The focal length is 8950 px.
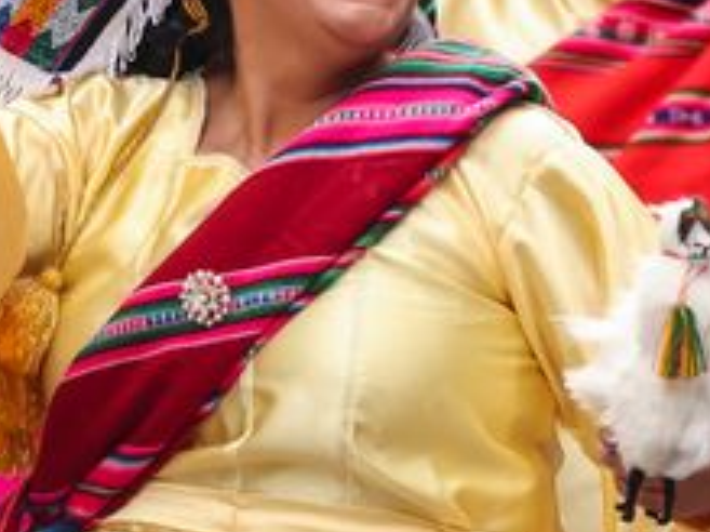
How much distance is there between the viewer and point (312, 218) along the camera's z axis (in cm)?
834

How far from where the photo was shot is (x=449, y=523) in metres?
8.25

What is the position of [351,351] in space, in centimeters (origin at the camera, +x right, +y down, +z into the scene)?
(0, 8, 824)

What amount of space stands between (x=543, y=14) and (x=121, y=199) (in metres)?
2.47

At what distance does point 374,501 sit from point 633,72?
95.3 inches

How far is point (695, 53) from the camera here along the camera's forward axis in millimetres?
10612

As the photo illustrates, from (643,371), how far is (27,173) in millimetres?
969

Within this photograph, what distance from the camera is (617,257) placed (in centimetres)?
827

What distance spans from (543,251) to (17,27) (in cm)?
83

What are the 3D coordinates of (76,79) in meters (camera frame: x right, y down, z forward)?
(-0.28, -0.19, 8.90)

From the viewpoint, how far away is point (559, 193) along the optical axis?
837cm

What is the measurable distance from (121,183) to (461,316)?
1.61 ft

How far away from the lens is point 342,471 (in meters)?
8.23

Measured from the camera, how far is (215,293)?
829 cm

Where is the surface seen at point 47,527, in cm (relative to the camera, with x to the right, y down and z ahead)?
(-29, 25, 851)

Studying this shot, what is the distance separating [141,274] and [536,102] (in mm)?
436

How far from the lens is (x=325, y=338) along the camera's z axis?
8260 mm

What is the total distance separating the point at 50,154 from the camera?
28.1 feet
